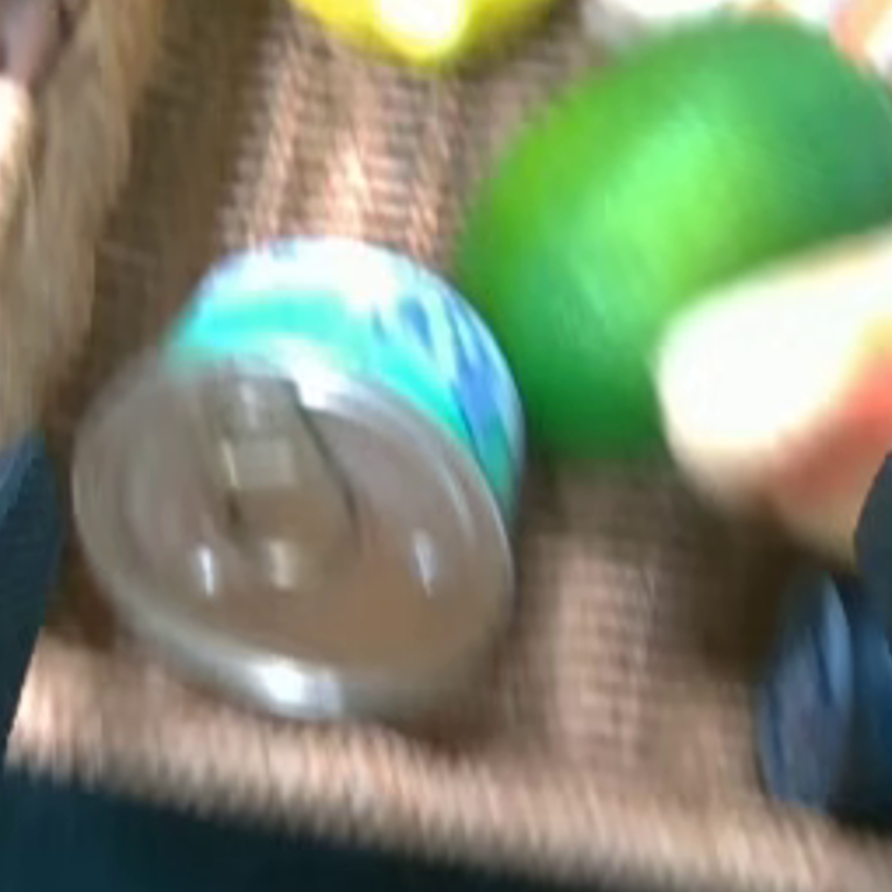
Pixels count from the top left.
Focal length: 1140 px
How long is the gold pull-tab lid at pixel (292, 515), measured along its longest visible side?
2.9 cm
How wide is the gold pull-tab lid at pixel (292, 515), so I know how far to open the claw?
1.5 cm
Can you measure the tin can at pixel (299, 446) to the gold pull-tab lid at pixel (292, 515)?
1.0 cm
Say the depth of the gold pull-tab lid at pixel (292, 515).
15.1 cm
